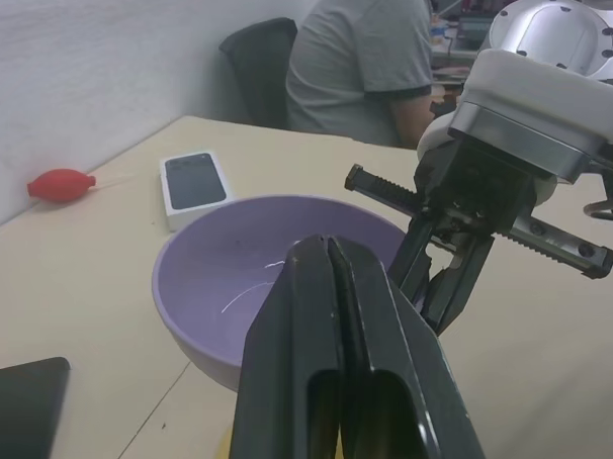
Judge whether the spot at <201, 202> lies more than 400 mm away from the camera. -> Yes.
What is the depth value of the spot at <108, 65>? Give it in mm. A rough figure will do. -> About 607 mm.
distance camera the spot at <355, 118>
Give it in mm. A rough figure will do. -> About 891 mm.
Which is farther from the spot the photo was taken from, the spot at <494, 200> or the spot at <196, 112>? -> The spot at <196, 112>.
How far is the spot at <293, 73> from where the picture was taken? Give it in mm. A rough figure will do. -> About 904 mm.
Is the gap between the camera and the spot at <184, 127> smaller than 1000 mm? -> Yes.
